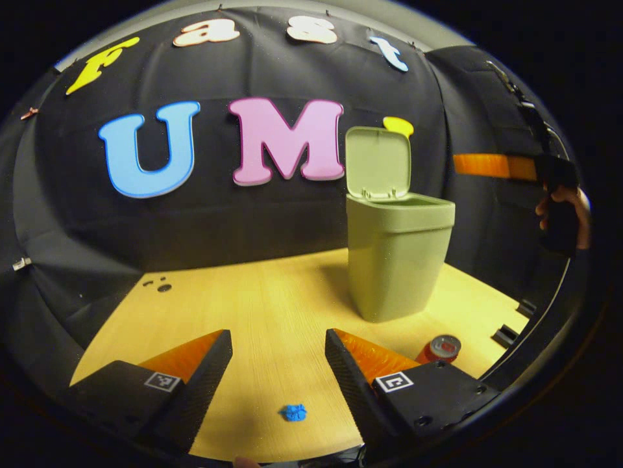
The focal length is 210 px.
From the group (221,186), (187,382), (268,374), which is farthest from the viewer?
(221,186)

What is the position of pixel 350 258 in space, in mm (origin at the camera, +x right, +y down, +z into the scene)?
(99, 69, 517)

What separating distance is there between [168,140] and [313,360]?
68.8 centimetres

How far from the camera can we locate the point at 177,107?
1.241ft

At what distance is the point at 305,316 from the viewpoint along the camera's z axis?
0.446m

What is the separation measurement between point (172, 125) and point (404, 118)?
788 millimetres

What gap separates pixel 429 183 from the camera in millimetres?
827

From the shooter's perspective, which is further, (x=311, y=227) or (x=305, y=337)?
(x=311, y=227)

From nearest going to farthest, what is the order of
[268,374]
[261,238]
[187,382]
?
1. [187,382]
2. [268,374]
3. [261,238]

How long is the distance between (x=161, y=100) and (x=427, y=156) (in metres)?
1.013

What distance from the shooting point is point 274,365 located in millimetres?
302

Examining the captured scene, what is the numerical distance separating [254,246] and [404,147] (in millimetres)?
597

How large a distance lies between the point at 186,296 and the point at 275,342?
1.086 feet

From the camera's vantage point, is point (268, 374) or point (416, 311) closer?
point (268, 374)

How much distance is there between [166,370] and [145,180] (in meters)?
0.598

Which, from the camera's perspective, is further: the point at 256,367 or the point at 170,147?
the point at 170,147

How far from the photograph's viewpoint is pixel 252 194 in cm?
59.0

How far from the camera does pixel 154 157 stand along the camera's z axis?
0.418m

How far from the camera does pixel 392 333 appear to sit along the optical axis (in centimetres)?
37.2

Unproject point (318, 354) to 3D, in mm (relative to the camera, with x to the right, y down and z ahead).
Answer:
(24, 256, 332)

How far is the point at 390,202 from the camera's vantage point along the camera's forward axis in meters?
0.504

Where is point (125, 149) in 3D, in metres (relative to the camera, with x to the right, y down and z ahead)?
(-0.508, -0.291, 0.364)

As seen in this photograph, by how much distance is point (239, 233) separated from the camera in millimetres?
637
